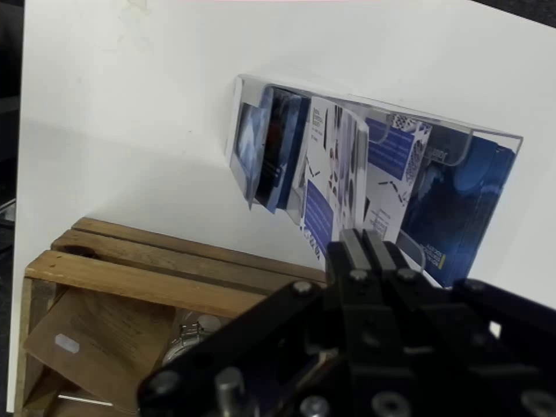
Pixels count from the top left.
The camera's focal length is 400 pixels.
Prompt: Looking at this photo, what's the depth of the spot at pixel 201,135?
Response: 0.496 m.

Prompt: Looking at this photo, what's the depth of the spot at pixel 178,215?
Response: 0.532 m.

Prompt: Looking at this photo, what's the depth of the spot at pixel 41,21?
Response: 0.445 m.

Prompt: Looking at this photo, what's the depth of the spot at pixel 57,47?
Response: 0.455 m.

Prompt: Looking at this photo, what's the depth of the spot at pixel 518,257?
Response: 0.572 m.

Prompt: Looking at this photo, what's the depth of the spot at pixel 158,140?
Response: 0.496 m.

